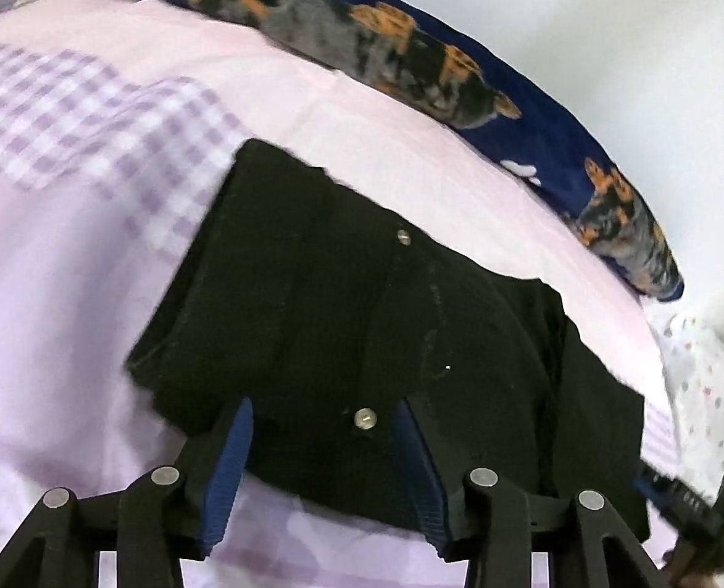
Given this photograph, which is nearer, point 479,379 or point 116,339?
point 116,339

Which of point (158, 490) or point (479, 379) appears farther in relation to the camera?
point (479, 379)

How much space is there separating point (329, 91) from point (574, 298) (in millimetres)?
382

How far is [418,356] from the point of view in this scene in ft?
0.69

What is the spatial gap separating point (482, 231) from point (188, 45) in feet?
1.12

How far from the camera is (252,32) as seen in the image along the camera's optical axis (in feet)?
1.09

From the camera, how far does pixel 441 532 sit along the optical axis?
67mm

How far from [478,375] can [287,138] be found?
0.22 meters

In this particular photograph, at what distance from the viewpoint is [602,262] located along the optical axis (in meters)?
0.59

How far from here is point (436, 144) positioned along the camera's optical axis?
1.352 ft

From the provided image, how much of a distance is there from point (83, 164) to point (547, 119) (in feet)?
1.69

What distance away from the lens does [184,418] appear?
0.379 feet

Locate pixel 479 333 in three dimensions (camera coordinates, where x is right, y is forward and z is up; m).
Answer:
(0.081, 0.250, -0.026)

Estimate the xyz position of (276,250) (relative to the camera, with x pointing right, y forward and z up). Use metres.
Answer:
(-0.037, 0.160, 0.019)

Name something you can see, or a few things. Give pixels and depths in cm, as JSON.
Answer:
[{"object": "black pants", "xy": [382, 343], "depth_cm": 19.4}, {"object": "bed", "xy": [12, 281], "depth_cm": 12.0}]

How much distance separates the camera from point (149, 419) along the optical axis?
0.15 metres

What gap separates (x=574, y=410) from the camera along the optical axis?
29.4cm

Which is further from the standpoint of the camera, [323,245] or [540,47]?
[540,47]
